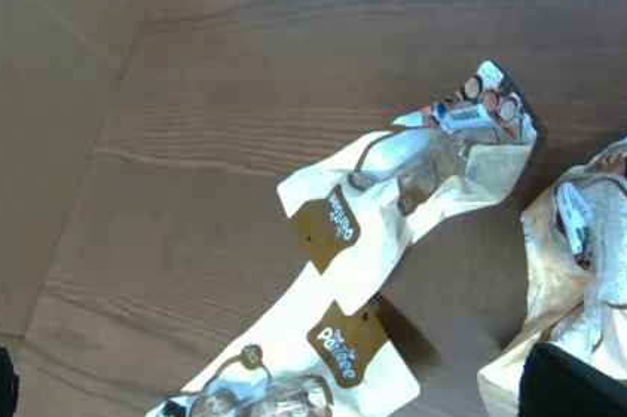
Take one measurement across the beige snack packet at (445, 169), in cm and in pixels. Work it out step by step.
True size: about 21.2 cm
Endpoints: (306, 253), (531, 118)
Apparent size = sqrt((531 - 306)^2 + (253 - 118)^2) = 262 px
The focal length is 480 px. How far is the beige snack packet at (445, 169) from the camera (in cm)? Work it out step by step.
Depth = focal length * true size / apparent size = 480 * 21.2 / 262 = 38.8 cm
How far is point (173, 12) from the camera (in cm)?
68.7
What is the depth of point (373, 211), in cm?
38.9
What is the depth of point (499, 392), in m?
0.31
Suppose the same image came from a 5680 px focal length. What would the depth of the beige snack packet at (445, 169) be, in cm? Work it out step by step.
Depth = focal length * true size / apparent size = 5680 * 21.2 / 262 = 459.6 cm
